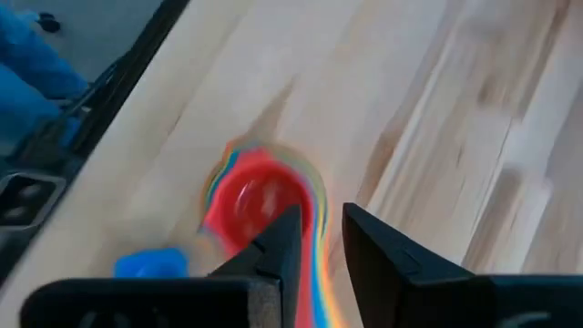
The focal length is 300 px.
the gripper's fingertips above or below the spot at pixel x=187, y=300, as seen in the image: above
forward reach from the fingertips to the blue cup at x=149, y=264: 8.8 centimetres
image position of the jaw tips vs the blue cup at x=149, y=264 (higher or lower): higher
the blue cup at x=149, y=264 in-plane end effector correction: left 12.4 centimetres, then down 9.5 centimetres
